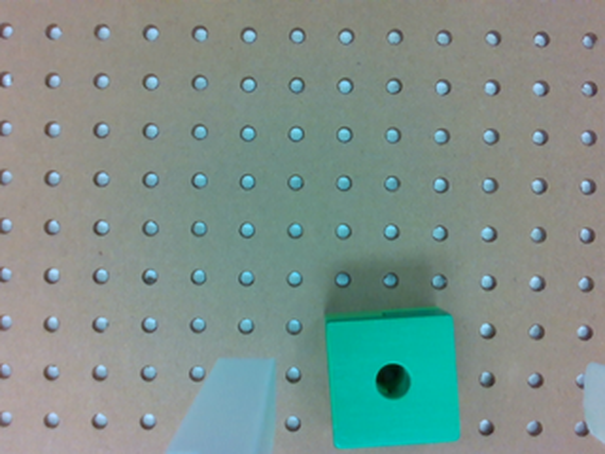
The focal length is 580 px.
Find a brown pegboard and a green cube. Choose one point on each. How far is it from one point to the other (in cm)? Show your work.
Brown pegboard: pixel (418, 61), depth ≈ 38.7 cm
Green cube: pixel (392, 358), depth ≈ 35.1 cm
Offset across the image ≈ 19.1 cm
Depth offset = 38.7 - 35.1 = 3.6 cm
Distance = √(offset across the image² + depth offset²) = √(19.1² + 3.6²) = 19.4 cm
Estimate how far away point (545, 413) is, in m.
0.391
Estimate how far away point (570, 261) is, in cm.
39.0
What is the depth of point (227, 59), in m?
0.386
